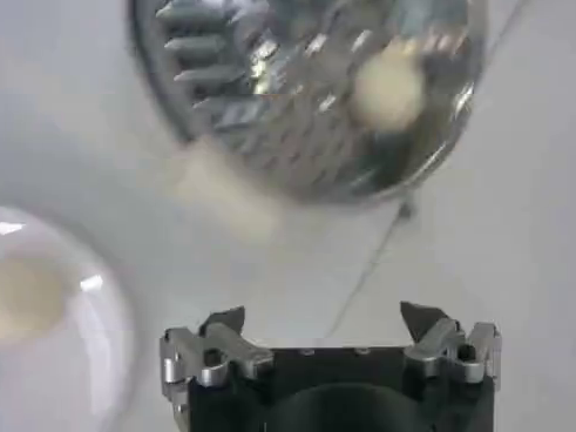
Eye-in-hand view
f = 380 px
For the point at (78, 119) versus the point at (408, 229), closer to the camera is the point at (78, 119).
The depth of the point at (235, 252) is 19.1 inches.
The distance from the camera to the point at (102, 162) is 16.3 inches.
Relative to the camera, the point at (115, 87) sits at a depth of 16.2 inches.
